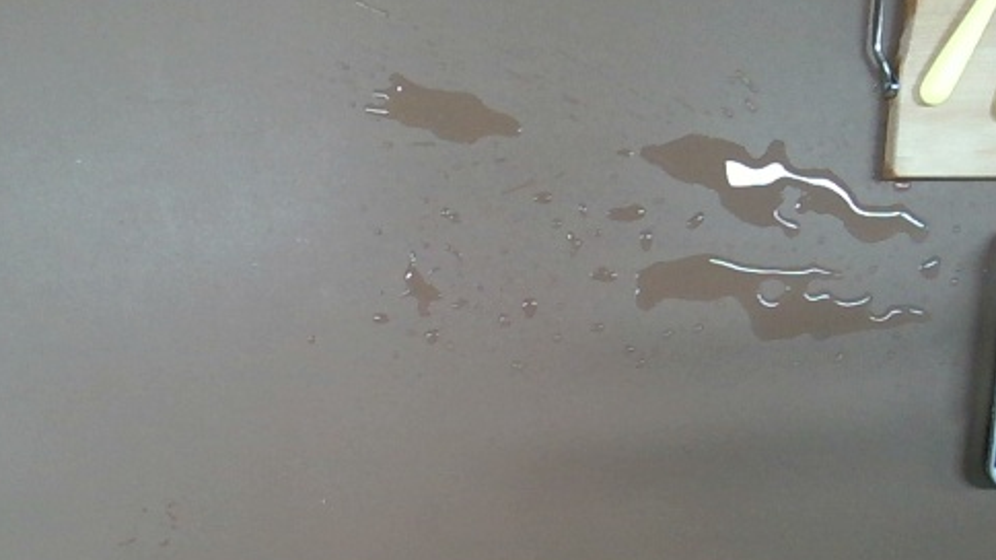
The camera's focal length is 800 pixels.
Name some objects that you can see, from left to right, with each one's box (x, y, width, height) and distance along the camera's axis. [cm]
water puddle: [364, 74, 157, 70], 60.0 cm
water puddle: [403, 253, 39, 64], 62.3 cm
water puddle: [636, 255, 292, 85], 61.6 cm
water puddle: [640, 134, 288, 109], 60.1 cm

